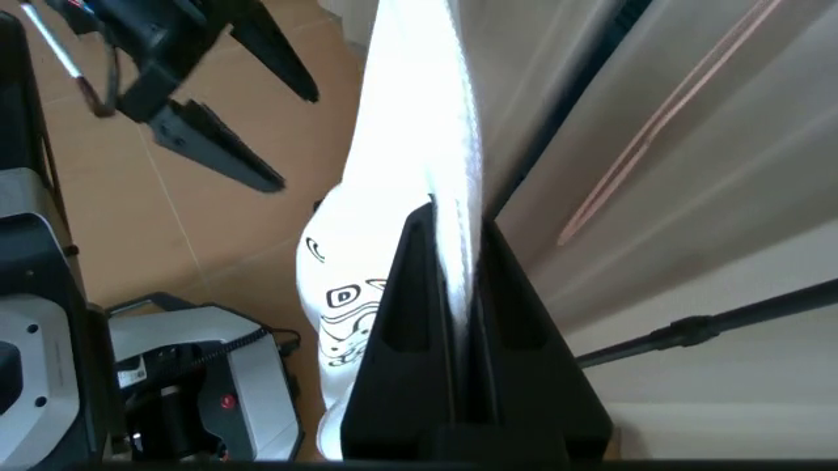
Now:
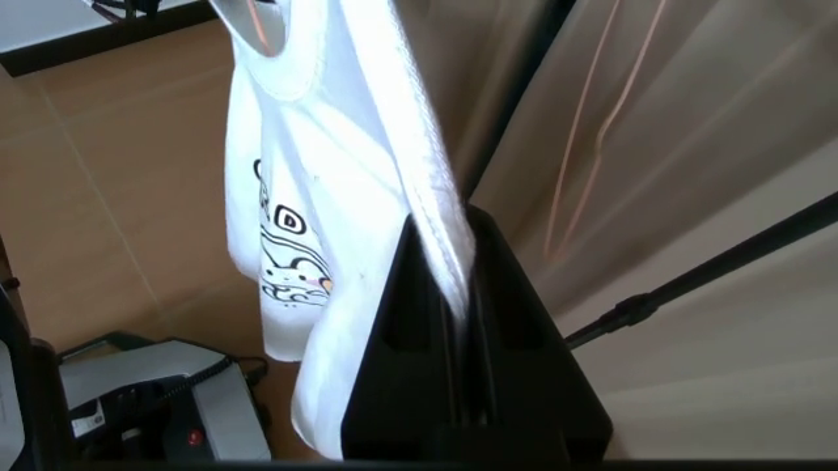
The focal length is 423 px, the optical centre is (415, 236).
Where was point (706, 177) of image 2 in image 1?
[787, 193]
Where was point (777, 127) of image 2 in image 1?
out of view
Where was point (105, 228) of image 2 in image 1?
[154, 190]
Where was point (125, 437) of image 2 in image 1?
[164, 393]
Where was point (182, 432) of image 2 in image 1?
[216, 395]
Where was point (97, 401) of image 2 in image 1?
[140, 357]
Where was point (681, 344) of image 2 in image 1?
[730, 365]
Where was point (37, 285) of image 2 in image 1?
[90, 241]
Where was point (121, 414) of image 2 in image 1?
[161, 371]
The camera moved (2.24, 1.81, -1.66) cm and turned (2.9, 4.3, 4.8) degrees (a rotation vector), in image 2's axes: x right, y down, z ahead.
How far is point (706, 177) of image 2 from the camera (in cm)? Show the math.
Same point in image 1: (787, 193)
Lens distortion: too large to triangulate
Depth by eye: about 57.7 cm
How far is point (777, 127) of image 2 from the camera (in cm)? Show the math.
Same point in image 1: out of view, so can't triangulate
Depth by eye: about 47.6 cm
